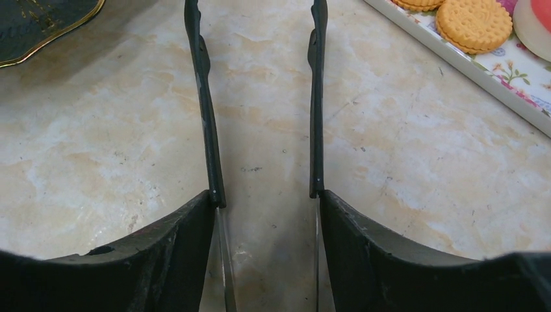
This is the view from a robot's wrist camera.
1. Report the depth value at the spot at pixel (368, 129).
0.172 m
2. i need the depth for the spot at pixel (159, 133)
0.167 m
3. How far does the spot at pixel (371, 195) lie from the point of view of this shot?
0.156 m
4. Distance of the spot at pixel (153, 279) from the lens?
0.069 m
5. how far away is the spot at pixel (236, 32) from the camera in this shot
0.198 m
